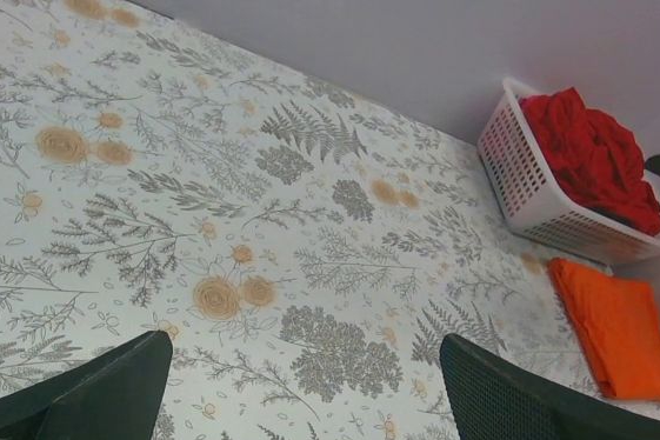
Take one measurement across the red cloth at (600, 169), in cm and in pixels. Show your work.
Physical size ≈ 21.1 cm
Edge pixels: (562, 92), (628, 224)
Apparent size = √((628 - 562)² + (224 - 92)²) = 148 px
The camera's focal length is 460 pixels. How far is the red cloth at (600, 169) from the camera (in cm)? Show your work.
Distance = focal length · physical size / apparent size = 460 · 21.1 / 148 = 65.6 cm
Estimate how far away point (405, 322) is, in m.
0.481
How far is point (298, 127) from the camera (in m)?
0.557
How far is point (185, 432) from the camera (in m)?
0.319
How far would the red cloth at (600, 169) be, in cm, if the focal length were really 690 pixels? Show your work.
Distance = focal length · physical size / apparent size = 690 · 21.1 / 148 = 98.4 cm
